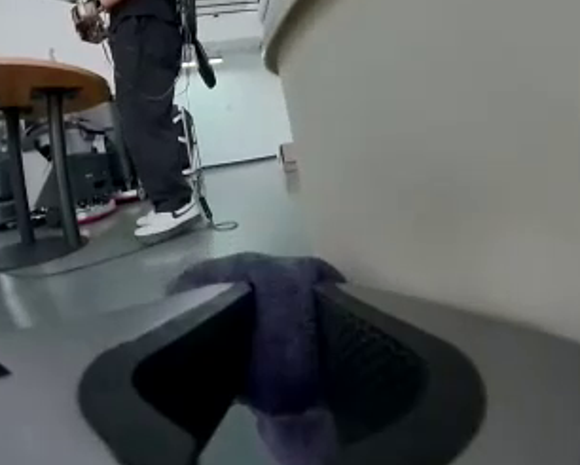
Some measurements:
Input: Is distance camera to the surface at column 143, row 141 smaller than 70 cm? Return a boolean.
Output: False
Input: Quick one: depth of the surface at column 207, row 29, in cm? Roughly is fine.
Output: 386 cm.
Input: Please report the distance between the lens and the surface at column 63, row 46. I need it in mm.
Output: 2371 mm.
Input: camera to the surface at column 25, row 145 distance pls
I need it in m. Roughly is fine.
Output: 1.36 m.
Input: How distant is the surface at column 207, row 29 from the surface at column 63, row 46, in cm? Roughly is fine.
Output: 241 cm.
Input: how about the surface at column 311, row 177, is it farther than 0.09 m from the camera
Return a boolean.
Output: True
